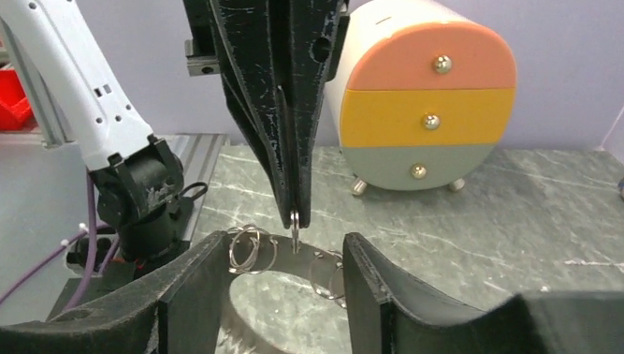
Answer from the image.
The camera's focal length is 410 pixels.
What is the depth value of point 284,72? -> ~0.162 metres
Along the viewing direction, how far away is point 391,220? -> ~0.576 metres
How far would I have to move to get from point 270,8 to point 84,247 in a straight line? -> ~0.465 metres
How far is point 270,8 from me, looking through this camera? -> ~0.147 metres
